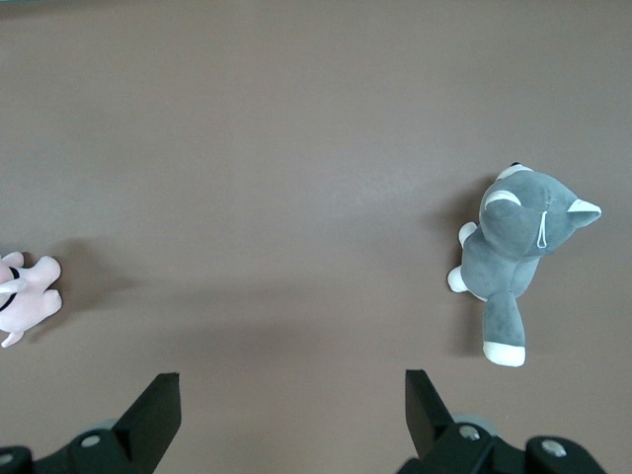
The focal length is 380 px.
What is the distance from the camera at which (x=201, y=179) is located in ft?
2.008

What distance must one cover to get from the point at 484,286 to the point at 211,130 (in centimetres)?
47.8

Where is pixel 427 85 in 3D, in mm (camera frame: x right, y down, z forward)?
(172, -243, 603)

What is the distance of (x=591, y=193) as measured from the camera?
1.981 ft

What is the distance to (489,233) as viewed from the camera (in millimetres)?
500

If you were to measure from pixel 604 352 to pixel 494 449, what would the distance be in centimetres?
67.2

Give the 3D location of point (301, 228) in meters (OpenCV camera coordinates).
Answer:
(-0.027, -0.016, 0.612)

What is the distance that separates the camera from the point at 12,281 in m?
0.489

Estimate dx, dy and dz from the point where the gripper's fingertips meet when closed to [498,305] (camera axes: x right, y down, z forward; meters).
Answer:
(0.258, 0.033, 0.359)

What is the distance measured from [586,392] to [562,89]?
0.489m

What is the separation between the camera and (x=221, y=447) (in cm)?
62.4

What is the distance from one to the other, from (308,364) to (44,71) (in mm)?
637

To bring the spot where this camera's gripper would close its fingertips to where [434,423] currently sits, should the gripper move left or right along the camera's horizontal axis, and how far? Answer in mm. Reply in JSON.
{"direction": "right", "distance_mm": 46}

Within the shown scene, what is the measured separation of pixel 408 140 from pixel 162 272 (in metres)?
0.448

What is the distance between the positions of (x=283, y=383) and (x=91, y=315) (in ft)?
1.096

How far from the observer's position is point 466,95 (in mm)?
603

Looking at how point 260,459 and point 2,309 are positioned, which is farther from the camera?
point 260,459

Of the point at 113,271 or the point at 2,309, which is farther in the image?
the point at 113,271

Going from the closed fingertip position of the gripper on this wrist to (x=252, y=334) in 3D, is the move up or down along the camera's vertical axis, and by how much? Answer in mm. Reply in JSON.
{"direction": "down", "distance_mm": 95}

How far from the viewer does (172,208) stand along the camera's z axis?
0.614 m

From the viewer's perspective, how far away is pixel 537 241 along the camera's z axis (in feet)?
1.534

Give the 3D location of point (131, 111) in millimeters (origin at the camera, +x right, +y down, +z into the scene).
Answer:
(-300, -205, 610)

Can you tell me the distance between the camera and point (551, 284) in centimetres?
60.9

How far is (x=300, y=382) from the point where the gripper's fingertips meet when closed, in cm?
48.8

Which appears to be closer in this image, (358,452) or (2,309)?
(2,309)
